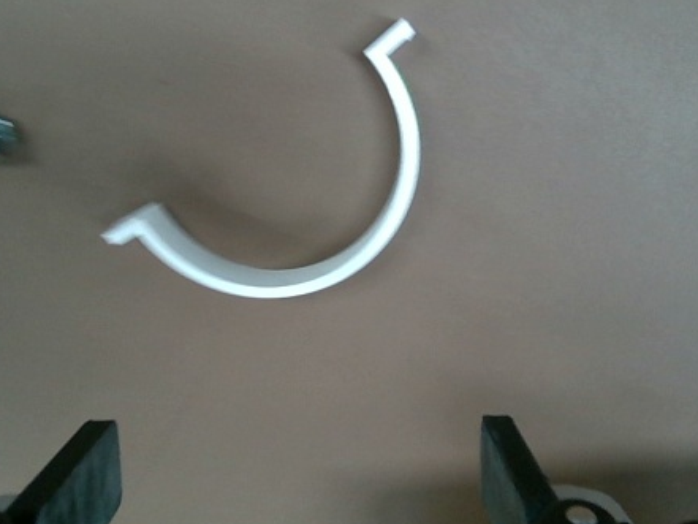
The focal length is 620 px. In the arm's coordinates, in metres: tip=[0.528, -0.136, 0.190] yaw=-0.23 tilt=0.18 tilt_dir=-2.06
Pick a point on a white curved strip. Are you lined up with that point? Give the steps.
White curved strip: at (364, 247)
Where the gripper would land: (338, 226)
Gap right in the picture ≈ 0.015 m
Gap up in the picture ≈ -0.008 m
Picture right, in the arm's axes = (cos(yaw), sin(yaw)) = (cos(-0.23), sin(-0.23)) = (0.974, -0.228)
Picture up, in the arm's axes = (-sin(yaw), cos(yaw)) = (0.228, 0.974)
Move = gap right × picture right + gap up × picture up = 0.015 × (0.974, -0.228) + (-0.008) × (0.228, 0.974) = (0.013, -0.011) m
Goal = tip + move = (0.528, -0.136) + (0.013, -0.011) = (0.541, -0.147) m
Length of the move = √(0.013² + (-0.011)²) = 0.017 m
Lined up (within 0.02 m)? 0.017 < 0.02, so yes
